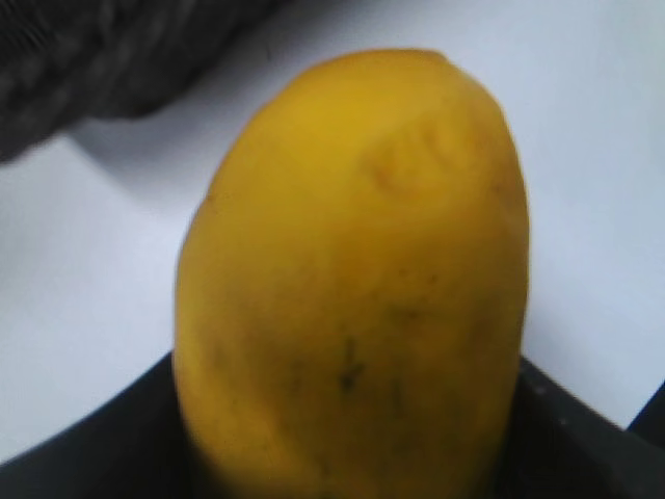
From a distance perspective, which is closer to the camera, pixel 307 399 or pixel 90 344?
pixel 307 399

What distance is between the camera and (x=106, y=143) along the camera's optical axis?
219mm

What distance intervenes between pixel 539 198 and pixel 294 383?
18.9cm

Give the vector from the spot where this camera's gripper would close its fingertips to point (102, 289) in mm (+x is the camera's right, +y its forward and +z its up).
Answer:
(-102, 99, 9)

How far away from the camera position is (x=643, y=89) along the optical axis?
227mm

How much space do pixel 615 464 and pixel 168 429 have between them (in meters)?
0.069

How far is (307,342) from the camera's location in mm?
65

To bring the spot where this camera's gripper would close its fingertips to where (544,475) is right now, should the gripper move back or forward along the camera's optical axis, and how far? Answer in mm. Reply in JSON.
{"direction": "back", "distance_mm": 39}

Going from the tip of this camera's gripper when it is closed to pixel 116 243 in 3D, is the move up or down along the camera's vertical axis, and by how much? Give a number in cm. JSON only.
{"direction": "up", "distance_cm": 2.9}

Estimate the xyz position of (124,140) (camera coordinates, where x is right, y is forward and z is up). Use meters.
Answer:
(-0.090, 0.219, 0.040)

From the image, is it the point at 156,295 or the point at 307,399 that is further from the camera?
the point at 156,295

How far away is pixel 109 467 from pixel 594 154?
8.79 inches

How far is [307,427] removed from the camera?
0.066 meters

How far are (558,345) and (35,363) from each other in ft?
0.738

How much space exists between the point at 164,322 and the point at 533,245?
0.164 m

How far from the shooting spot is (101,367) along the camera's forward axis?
0.720 feet

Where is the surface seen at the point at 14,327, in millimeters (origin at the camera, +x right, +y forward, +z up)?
(-137, 218, -39)

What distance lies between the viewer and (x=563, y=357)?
0.225m

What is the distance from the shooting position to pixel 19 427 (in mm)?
219

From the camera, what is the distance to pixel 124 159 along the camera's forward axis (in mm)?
219

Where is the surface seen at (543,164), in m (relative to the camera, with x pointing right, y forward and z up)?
(0.091, 0.225, 0.031)

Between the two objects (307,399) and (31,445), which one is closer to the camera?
(307,399)

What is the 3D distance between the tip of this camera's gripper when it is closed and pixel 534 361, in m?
0.137

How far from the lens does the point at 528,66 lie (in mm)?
225

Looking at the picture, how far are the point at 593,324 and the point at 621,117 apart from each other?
0.092 m
